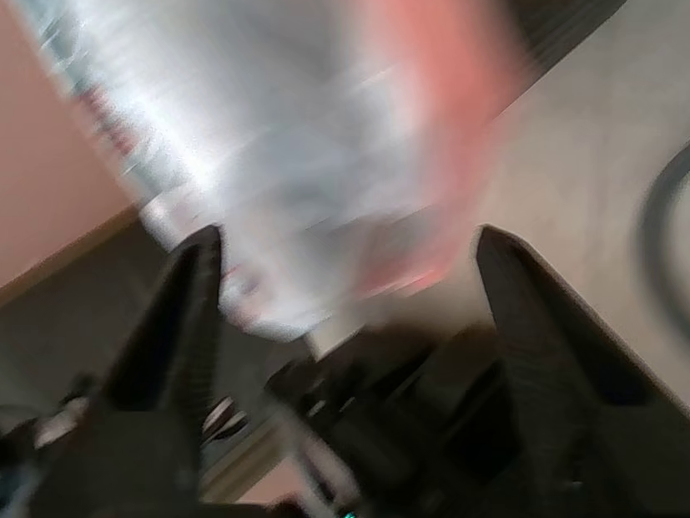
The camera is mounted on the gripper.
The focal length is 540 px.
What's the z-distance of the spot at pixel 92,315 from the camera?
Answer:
roughly 822 mm
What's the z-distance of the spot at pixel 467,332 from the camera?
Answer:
roughly 625 mm
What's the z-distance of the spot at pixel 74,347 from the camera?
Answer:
roughly 813 mm
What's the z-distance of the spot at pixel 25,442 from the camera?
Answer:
roughly 592 mm
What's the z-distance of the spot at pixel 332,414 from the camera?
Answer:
roughly 572 mm
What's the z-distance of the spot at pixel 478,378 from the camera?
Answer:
roughly 573 mm
